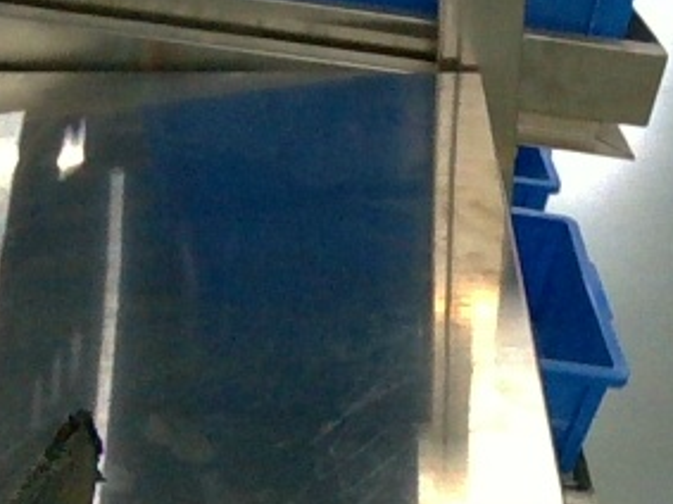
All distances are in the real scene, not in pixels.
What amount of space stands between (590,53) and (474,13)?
13.3 cm

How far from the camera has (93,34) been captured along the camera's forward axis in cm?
76.7

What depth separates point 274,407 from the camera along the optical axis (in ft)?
1.377

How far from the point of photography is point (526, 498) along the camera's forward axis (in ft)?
1.212

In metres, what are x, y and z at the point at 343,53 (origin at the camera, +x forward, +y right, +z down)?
(0.777, 0.007, -0.164)

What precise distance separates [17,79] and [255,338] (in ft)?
1.306

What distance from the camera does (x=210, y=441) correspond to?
1.318ft

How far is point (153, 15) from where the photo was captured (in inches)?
31.13

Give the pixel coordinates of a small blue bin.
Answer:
(562, 324)

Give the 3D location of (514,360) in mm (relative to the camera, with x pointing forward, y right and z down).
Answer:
(443, 84, 50)

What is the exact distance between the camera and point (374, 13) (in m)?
0.783

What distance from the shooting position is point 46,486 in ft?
0.304

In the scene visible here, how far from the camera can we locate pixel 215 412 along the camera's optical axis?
1.371 ft
